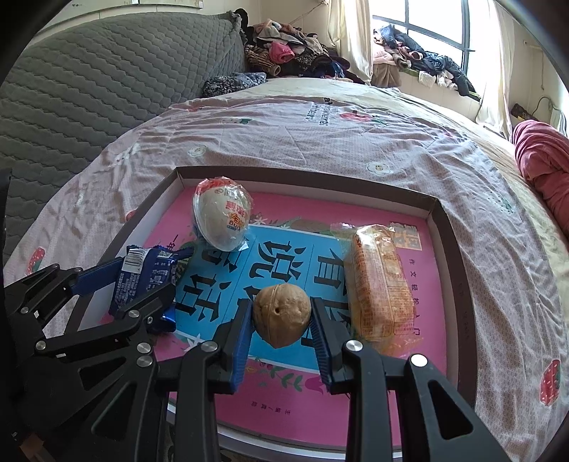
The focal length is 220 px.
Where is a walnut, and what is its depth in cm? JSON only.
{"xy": [281, 315], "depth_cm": 10.5}
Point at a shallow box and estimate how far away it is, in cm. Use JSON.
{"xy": [452, 242], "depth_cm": 15.2}
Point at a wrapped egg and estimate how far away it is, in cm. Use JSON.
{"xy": [222, 215], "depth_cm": 15.8}
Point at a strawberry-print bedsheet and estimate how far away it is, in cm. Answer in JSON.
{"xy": [320, 142], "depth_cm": 30.2}
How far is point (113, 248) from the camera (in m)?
0.17
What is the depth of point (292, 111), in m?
0.43
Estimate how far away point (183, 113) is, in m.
0.50
